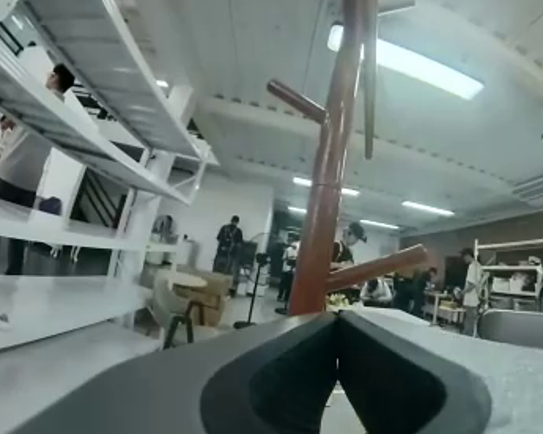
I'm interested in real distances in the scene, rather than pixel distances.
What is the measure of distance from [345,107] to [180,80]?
291.1 cm

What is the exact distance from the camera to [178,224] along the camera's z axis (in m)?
5.855

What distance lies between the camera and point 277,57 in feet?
6.927

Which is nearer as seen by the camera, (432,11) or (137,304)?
(432,11)

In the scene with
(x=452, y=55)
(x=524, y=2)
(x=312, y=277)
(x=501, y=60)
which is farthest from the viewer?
(x=452, y=55)

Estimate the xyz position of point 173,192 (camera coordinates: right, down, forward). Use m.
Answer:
(-0.763, -0.177, 1.879)

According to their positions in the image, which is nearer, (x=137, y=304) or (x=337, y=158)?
(x=337, y=158)

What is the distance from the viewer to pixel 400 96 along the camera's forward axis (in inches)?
80.52

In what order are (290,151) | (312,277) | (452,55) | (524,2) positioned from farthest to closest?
(290,151) > (452,55) > (524,2) > (312,277)

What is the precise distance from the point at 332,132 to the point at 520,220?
540.3cm

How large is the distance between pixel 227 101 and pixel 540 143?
167.81 inches

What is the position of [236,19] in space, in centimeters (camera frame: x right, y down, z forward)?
(-41.7, -173.8, 177.7)

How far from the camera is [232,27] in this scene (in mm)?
1881

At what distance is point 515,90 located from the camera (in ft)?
4.114

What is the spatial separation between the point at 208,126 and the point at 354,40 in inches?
153.67

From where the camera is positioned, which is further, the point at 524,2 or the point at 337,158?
the point at 524,2

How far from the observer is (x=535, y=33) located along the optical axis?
0.720 metres

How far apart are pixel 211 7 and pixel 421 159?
3226 mm

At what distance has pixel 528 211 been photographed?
2859mm

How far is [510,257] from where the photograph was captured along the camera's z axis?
3.081 meters

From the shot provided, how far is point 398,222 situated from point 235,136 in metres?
3.902

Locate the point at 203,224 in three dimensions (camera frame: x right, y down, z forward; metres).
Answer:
(-1.614, 0.179, 5.848)

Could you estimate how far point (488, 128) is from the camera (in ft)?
6.163
